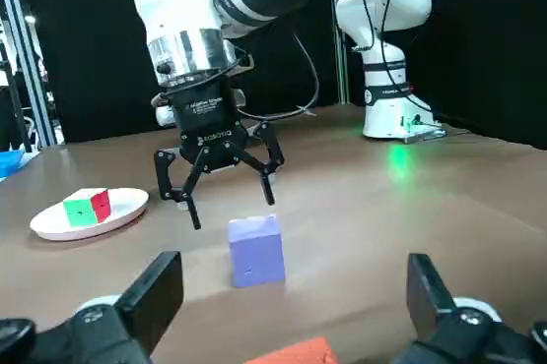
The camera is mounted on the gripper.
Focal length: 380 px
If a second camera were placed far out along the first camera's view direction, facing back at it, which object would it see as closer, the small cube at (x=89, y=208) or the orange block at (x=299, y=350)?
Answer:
The small cube
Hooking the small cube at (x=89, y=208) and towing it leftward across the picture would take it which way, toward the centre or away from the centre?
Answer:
Away from the centre
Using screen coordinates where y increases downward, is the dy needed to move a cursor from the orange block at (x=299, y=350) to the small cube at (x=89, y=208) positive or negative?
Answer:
Negative
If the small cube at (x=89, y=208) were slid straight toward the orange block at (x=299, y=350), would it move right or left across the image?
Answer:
Right
